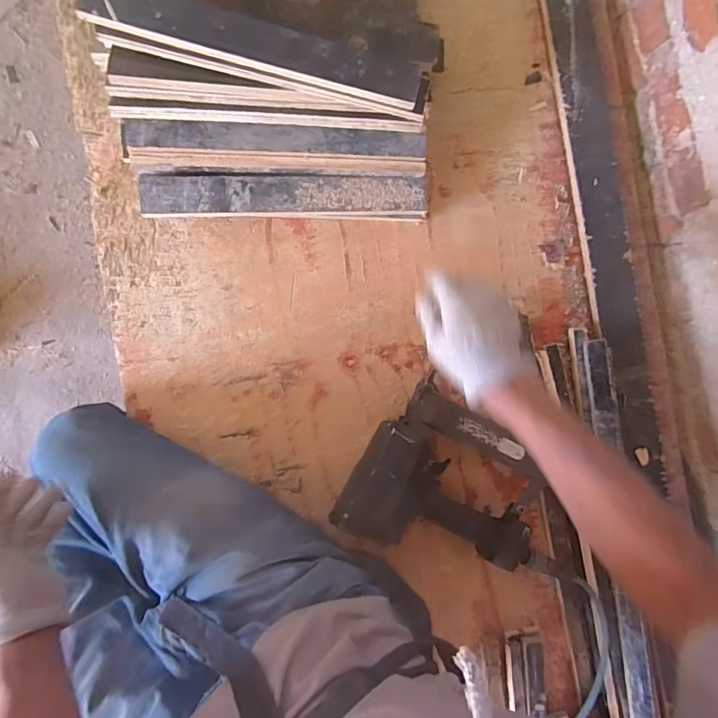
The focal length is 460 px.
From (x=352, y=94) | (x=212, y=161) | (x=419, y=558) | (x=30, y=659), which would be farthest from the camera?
(x=419, y=558)

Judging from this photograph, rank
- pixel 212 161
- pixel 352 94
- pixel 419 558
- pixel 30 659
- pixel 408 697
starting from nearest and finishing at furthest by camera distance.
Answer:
pixel 408 697 < pixel 30 659 < pixel 352 94 < pixel 212 161 < pixel 419 558

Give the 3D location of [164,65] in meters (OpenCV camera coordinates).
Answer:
(-0.223, -0.338, 0.527)

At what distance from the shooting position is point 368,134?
60.1cm

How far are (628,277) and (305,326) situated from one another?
489 mm

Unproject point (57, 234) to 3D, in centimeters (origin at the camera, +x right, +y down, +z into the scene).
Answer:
(-79.3, -32.6, 120.5)

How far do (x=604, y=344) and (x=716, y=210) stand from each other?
22.5cm

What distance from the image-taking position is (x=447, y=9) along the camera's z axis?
0.66 m

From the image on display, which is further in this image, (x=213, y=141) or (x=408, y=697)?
(x=213, y=141)

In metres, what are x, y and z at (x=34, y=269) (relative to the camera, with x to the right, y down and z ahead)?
(-0.853, -0.235, 1.207)

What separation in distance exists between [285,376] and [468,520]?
34.1 centimetres

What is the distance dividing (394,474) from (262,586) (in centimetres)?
20.1

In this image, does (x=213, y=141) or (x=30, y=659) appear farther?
(x=213, y=141)

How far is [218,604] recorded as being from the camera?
51.3 centimetres

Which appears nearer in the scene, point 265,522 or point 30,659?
point 30,659

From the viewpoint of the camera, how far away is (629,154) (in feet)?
2.30

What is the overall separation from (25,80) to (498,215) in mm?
1277

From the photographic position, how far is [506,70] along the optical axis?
67.9cm

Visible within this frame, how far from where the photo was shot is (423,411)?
614 mm

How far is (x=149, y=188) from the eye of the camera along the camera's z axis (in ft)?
1.91

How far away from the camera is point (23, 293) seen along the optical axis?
1.20m

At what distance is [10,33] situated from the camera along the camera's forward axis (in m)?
1.16

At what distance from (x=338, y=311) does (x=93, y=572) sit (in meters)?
0.50
